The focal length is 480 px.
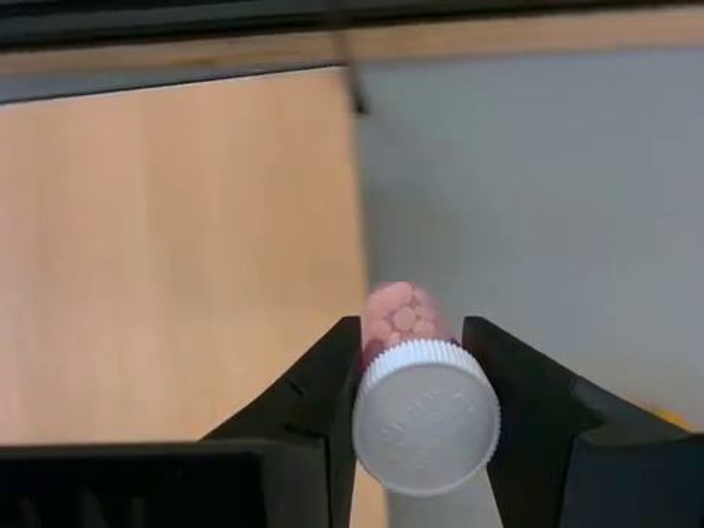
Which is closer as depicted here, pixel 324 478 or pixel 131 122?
pixel 324 478

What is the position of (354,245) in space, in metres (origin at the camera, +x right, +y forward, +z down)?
(0.001, 0.172, -0.007)

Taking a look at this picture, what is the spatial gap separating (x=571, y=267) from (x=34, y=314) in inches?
8.72

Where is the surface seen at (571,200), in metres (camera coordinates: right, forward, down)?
(0.097, 0.206, -0.028)

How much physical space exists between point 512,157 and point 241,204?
0.388ft

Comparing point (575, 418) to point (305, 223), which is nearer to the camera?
point (575, 418)

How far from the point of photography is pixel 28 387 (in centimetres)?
19.2

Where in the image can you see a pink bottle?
[404,314]

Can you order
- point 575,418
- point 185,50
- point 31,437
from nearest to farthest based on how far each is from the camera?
point 575,418, point 31,437, point 185,50

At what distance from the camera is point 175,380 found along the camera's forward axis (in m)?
0.185

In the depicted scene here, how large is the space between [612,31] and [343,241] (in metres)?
0.149

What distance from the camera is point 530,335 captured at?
21.4 centimetres

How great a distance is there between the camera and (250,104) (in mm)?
172

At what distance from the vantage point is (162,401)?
0.186 m

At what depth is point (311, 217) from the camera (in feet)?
0.568

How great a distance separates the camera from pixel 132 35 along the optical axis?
218mm

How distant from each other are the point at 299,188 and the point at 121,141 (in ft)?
0.223

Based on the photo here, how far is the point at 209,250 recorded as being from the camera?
179 mm
